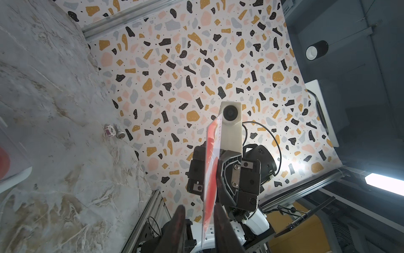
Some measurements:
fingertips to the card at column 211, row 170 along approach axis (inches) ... 1
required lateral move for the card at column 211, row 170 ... right
